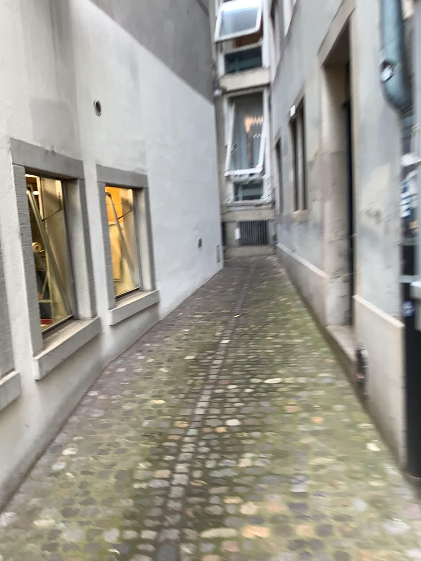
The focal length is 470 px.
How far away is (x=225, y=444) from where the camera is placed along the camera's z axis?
2844 millimetres

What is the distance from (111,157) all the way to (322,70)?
2.07 meters

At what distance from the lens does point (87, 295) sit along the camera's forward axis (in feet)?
13.1

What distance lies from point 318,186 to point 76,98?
2289 mm

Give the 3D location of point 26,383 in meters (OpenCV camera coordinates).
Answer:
(-1.05, 0.63, 2.69)

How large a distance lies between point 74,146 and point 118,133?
3.29 feet

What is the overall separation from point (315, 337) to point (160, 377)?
163 centimetres

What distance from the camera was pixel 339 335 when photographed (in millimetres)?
3725

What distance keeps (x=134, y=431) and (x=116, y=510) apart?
0.73 metres

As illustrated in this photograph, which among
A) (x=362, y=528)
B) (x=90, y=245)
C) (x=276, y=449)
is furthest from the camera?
(x=90, y=245)

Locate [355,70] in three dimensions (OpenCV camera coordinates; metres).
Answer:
(0.91, -1.28, 2.93)

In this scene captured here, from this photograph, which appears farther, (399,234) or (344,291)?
(344,291)

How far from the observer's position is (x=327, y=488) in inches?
93.8

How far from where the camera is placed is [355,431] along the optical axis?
287 centimetres

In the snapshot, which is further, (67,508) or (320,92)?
(320,92)

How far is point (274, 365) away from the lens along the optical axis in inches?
156

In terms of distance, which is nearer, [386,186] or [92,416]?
[386,186]

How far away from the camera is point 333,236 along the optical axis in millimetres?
4062

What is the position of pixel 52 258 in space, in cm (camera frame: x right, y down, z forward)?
(-130, -13, 386)

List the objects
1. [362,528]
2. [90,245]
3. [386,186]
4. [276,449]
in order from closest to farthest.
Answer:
1. [362,528]
2. [386,186]
3. [276,449]
4. [90,245]

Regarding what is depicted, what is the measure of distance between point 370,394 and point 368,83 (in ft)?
6.14

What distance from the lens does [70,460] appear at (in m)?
2.78

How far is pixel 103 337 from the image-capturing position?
4.10m
